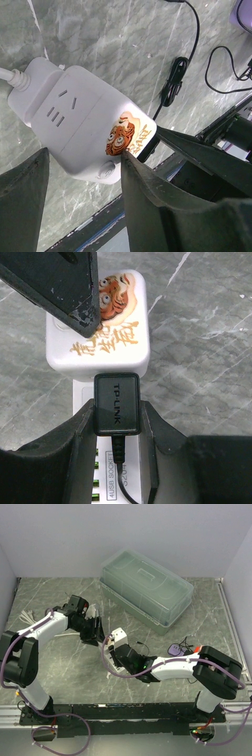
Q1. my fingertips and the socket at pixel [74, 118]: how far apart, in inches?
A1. 1.1 inches.

